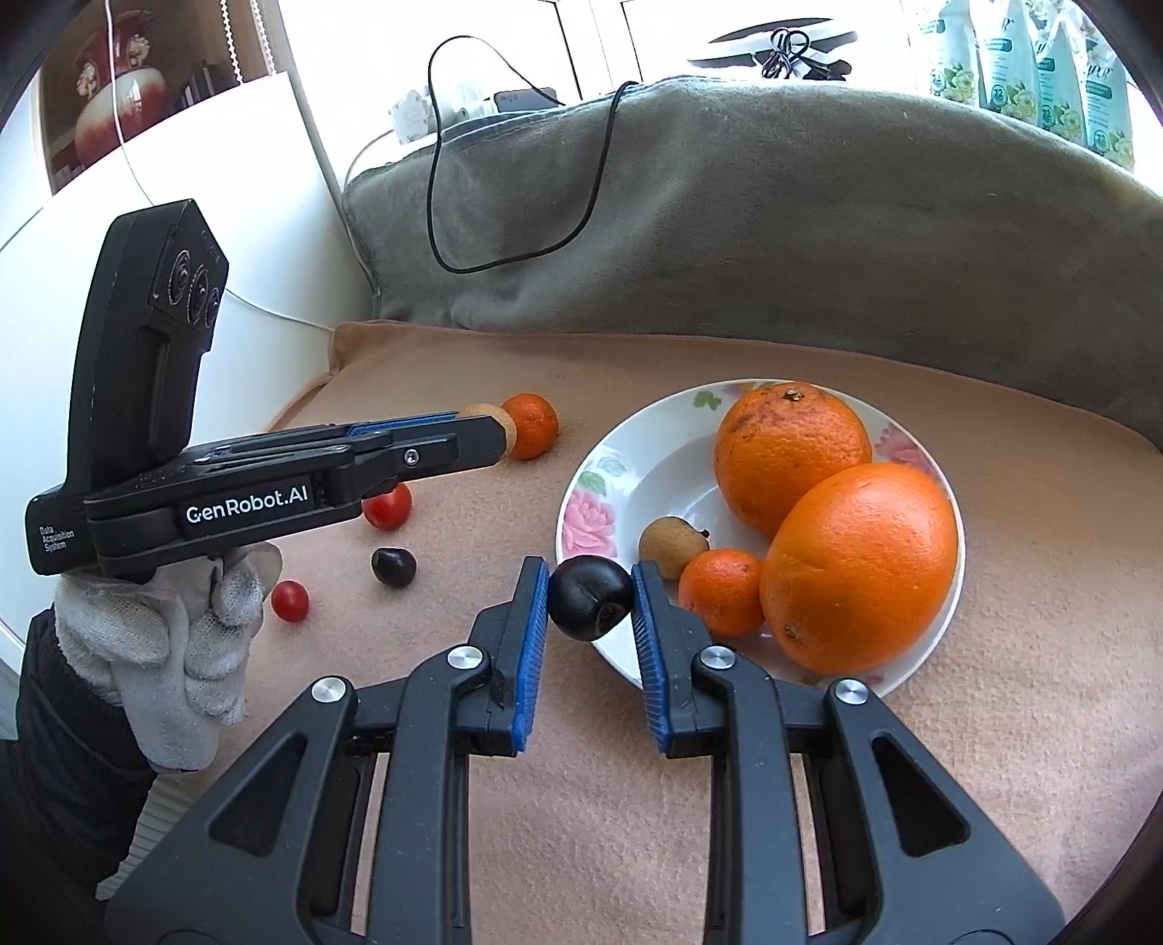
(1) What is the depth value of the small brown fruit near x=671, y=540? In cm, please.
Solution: I'd say 17.8 centimetres.
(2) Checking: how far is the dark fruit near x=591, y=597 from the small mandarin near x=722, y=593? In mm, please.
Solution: ~61 millimetres
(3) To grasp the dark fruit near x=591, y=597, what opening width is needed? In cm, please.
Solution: About 2.2 centimetres.
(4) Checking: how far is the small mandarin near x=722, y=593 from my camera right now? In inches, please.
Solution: Somewhere near 5.7 inches.
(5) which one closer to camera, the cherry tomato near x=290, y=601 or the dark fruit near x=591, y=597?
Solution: I'd say the dark fruit.
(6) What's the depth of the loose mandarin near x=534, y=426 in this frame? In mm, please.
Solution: Close to 262 millimetres.
